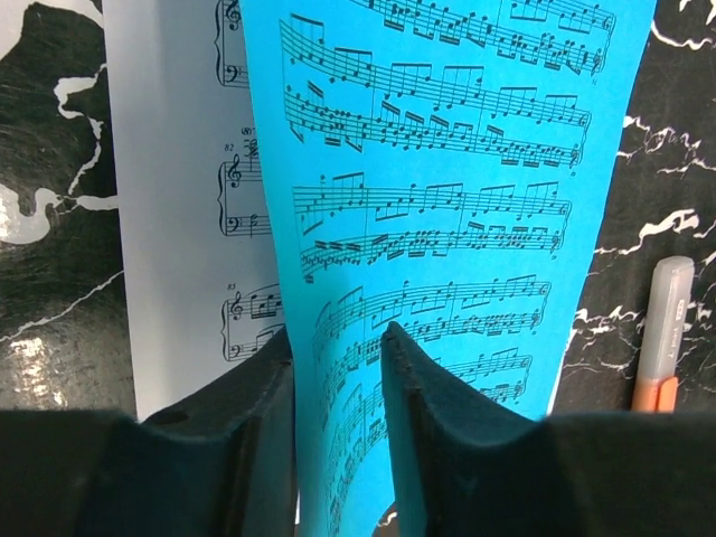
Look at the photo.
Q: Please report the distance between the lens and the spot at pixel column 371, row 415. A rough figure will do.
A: It's roughly 188 mm from the lens.
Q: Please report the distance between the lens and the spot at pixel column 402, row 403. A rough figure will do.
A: It's roughly 94 mm from the lens.
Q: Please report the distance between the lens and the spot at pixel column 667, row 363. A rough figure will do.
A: It's roughly 282 mm from the lens.
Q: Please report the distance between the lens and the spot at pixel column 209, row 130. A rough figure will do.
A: It's roughly 146 mm from the lens.
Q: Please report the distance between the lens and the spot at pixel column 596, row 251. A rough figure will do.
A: It's roughly 246 mm from the lens.
